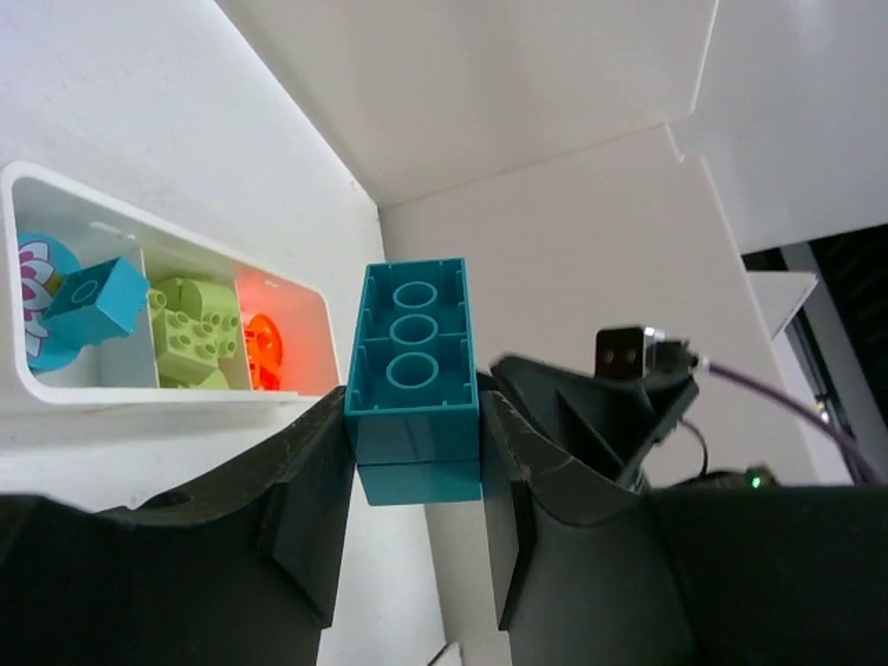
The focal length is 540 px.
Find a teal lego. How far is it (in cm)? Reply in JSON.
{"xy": [100, 299], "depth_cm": 22.5}
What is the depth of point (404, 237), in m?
0.97
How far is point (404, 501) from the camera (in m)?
0.15
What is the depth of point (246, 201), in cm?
50.1
